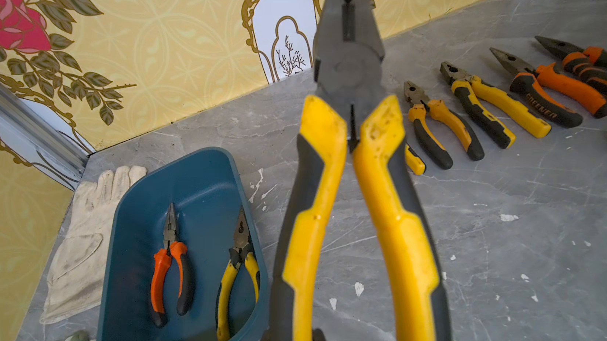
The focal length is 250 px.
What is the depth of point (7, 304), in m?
0.382
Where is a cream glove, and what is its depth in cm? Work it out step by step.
Position in the image: (76, 274)
Opposite edges: (61, 320), (114, 173)
Apparent span = √((114 − 61)² + (320 − 173)²) = 156 px
Real span ≈ 23.8 cm
Depth = focal length × real span ÷ apparent span = 250 × 23.8 ÷ 156 = 38.1 cm
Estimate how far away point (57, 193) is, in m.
0.513
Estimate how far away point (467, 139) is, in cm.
29.6
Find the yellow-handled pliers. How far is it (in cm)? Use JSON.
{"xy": [242, 254], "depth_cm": 28.5}
